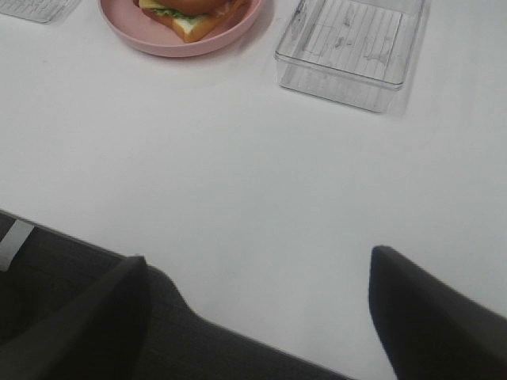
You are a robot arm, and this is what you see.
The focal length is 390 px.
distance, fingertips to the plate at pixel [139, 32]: 17.3 inches
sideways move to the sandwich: Left: 2.5 inches
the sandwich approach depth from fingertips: 15.7 inches
